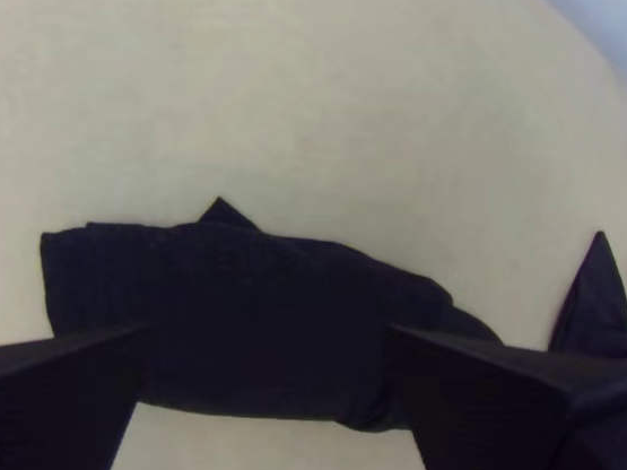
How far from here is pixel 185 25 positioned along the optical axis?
0.682 ft

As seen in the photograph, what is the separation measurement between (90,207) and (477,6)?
1.121 feet

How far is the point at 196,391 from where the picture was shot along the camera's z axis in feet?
0.579

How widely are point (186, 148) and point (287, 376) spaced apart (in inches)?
5.27

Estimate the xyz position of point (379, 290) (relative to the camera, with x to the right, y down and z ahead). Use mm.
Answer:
(36, 30, 209)

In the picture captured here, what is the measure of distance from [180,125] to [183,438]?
17.7cm

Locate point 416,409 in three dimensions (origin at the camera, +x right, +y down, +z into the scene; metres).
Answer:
(0.027, 0.045, 0.091)

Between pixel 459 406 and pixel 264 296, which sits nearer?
pixel 459 406

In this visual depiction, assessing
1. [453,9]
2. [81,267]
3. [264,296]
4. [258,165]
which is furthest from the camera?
[453,9]

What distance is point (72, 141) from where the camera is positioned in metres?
0.184

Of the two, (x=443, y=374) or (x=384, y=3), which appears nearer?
(x=443, y=374)

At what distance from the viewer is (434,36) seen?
0.855 ft

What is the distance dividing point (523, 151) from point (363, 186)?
0.499ft

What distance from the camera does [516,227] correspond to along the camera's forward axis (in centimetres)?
26.7

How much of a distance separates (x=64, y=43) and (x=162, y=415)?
0.762 ft

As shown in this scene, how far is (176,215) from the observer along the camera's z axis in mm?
199

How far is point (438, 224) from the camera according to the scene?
9.64 inches

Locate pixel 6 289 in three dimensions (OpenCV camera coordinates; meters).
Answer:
(-0.170, 0.031, 0.166)

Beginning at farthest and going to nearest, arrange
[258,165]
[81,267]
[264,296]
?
[258,165] > [264,296] > [81,267]

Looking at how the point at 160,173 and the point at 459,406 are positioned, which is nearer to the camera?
the point at 459,406

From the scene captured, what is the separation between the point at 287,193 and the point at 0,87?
0.195 m

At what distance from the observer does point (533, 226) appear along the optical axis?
27.3 cm

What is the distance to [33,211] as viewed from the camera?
17.5 centimetres
